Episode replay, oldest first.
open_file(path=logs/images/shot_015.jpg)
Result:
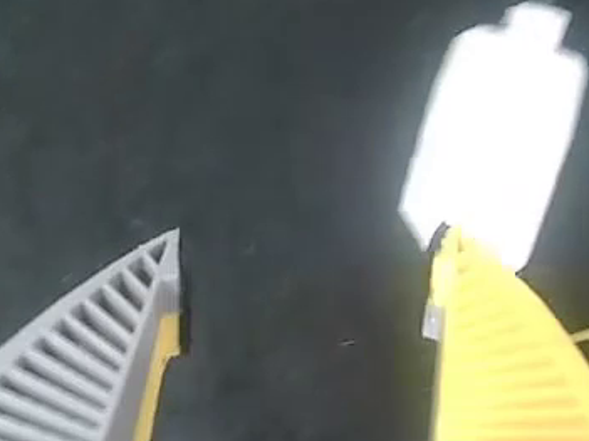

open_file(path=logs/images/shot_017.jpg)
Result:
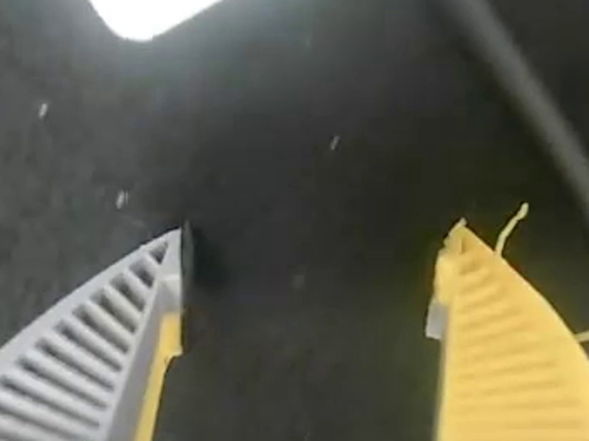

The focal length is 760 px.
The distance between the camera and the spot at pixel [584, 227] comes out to 0.119m.
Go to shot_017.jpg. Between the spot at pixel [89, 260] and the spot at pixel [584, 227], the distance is 0.075m.
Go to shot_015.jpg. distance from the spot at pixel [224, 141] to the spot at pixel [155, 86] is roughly 0.021m
